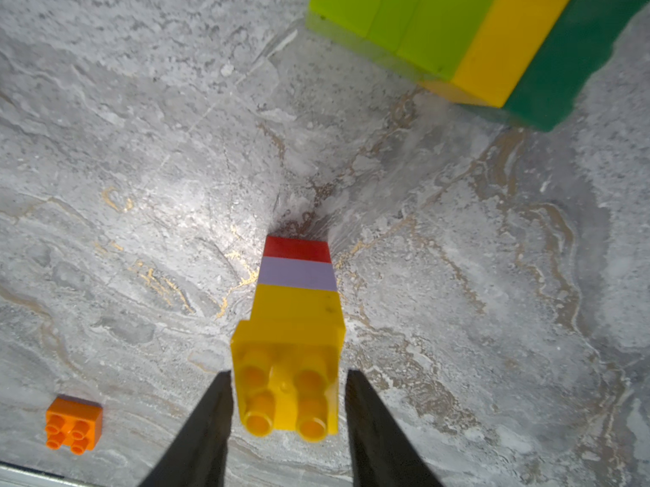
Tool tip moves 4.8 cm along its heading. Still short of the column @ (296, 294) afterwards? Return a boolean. False
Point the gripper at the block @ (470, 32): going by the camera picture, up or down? Up.
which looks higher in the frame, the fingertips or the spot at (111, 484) The fingertips.
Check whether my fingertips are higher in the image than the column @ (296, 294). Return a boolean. False.
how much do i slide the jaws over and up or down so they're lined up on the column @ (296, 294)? Right: 0.1 cm, then up: 2.1 cm.
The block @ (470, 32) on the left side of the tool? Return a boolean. False
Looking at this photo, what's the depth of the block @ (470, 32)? 8.4 cm.
